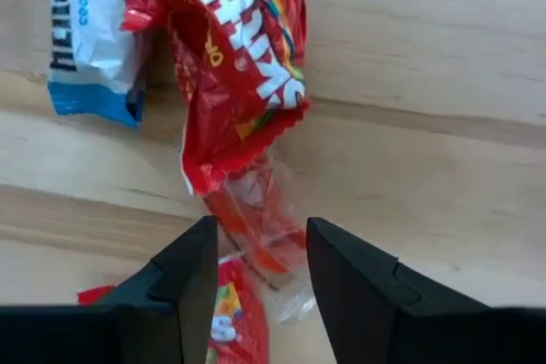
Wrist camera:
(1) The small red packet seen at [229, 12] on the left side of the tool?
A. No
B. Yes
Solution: B. Yes
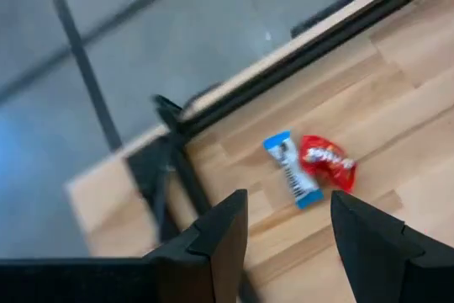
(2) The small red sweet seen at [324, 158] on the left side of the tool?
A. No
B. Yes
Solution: A. No
